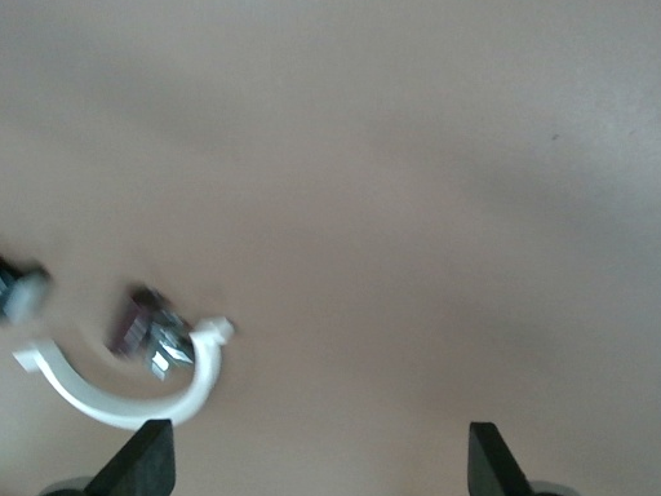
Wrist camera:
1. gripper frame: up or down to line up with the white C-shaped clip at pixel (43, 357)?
down
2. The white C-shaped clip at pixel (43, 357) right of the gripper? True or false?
false
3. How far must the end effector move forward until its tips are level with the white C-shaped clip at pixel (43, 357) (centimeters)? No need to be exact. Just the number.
28
